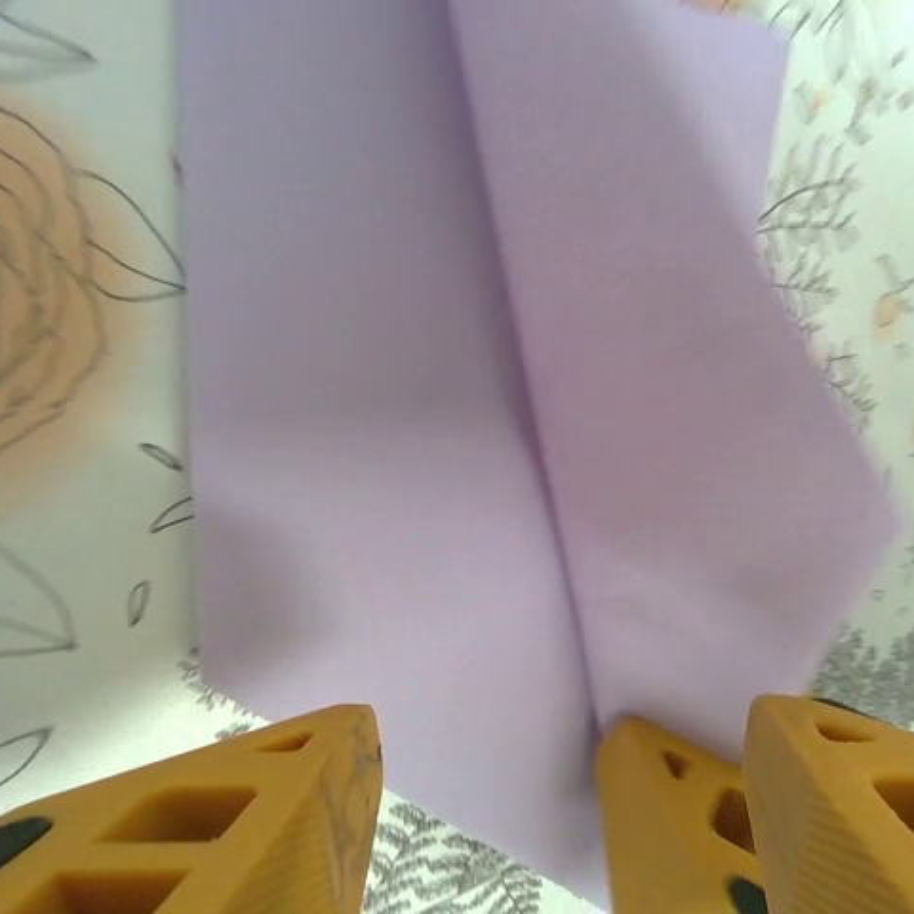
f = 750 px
Camera frame vertical offset sign from the gripper axis for the layered lilac paper at x=536, y=484:
up
jaw tips to the layered lilac paper at x=536, y=484 forward along the gripper's pointing direction (mm):
44
the layered lilac paper at x=536, y=484 lateral position vs fingertips (mm; use signs: + is right):
-4
